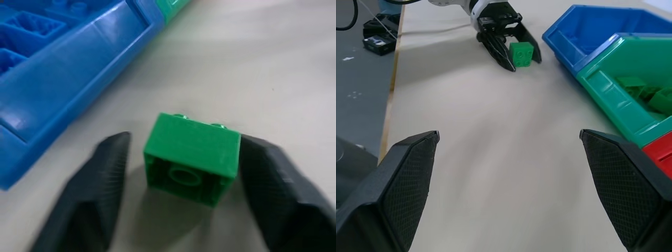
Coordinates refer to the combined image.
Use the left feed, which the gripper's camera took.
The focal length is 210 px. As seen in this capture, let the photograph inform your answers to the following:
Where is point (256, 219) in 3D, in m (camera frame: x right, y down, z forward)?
(0.034, 0.035, 0.077)

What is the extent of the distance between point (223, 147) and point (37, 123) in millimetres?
68

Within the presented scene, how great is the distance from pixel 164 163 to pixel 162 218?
0.02 metres

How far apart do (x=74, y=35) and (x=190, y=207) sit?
87 mm

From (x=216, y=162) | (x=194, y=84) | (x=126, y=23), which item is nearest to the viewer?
(x=216, y=162)

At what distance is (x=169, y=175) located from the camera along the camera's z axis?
0.09 meters

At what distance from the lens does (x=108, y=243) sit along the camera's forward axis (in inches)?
2.82

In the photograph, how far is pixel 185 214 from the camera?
0.284 feet

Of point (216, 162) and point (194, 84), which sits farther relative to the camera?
point (194, 84)

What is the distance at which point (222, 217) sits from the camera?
8.5 cm

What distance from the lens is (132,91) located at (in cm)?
12.9

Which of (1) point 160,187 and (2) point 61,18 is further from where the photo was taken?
(2) point 61,18

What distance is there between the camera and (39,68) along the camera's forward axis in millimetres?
77

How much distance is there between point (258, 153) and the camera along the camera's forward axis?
8.2 centimetres

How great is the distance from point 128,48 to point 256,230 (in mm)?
98

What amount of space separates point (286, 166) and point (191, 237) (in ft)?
0.15

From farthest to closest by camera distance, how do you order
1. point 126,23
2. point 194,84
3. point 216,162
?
point 194,84 → point 126,23 → point 216,162

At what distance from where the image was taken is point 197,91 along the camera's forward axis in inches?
5.10

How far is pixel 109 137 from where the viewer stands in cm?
9.0

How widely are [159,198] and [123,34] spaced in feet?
0.26

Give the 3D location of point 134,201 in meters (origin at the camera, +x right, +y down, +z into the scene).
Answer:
(-0.014, 0.032, 0.089)

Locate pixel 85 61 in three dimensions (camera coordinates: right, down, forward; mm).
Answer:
(-35, -28, 88)
